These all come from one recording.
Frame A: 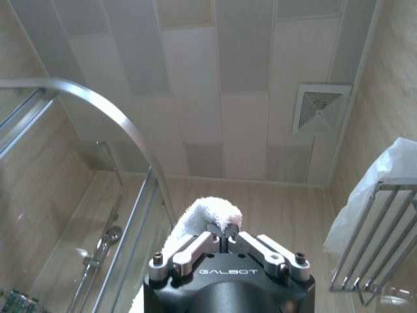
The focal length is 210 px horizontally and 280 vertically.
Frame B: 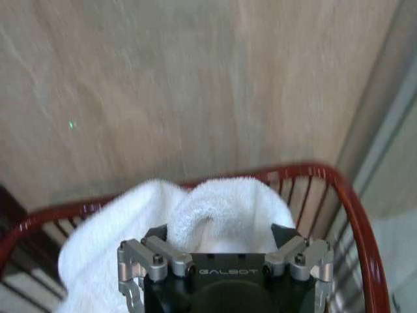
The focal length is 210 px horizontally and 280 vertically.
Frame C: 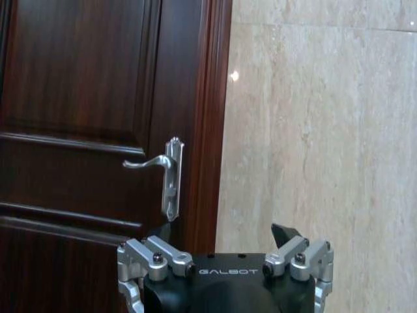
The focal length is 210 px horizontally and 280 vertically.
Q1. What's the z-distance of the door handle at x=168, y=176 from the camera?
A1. 0.49 meters

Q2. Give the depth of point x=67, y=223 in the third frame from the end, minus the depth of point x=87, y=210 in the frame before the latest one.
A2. 1.36 meters

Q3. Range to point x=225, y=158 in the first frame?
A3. 1.63 meters

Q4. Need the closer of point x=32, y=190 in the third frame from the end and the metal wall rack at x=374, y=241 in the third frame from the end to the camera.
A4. The metal wall rack at x=374, y=241 in the third frame from the end

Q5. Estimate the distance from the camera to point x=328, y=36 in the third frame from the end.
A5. 1.08 meters

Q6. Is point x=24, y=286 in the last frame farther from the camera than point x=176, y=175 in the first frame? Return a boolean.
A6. False

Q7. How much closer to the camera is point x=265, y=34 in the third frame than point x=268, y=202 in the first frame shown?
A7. 1.17 meters

